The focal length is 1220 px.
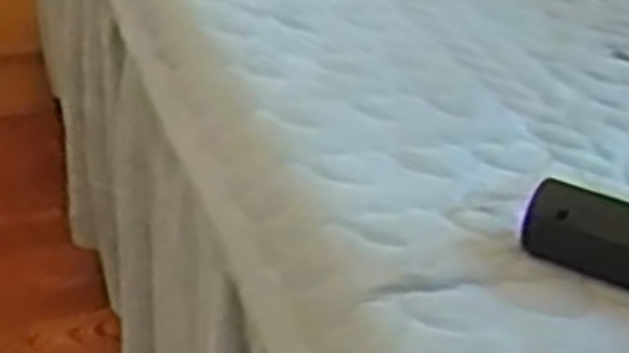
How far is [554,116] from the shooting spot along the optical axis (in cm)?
67.4

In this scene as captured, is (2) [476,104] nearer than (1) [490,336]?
No

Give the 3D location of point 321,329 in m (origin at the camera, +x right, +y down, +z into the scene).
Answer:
(0.003, 0.065, 0.514)

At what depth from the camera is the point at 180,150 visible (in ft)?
2.27

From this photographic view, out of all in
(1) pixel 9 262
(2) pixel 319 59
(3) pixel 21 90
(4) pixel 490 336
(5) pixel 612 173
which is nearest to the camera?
(4) pixel 490 336

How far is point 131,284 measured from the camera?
94.0cm

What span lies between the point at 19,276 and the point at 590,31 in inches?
27.88

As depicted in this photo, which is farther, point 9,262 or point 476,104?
point 9,262

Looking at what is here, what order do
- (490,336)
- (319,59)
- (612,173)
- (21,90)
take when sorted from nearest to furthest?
(490,336)
(612,173)
(319,59)
(21,90)

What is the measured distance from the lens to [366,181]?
1.948 feet

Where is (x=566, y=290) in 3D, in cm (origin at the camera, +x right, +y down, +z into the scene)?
(10.7, 4.8, 51.4)

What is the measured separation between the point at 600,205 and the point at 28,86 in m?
1.12

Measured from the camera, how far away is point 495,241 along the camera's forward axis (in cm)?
54.2

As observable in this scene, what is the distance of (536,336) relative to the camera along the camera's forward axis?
1.571 feet

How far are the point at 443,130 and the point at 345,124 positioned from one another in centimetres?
5.3

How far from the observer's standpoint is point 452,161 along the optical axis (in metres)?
0.62

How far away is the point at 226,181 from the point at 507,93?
17.0cm

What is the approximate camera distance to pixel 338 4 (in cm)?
80.8

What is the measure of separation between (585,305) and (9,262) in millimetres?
888

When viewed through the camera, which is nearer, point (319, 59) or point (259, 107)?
point (259, 107)

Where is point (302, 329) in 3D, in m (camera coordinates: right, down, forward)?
(-0.005, 0.066, 0.522)

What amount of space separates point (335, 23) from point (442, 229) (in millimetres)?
269

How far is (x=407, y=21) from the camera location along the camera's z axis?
791 millimetres
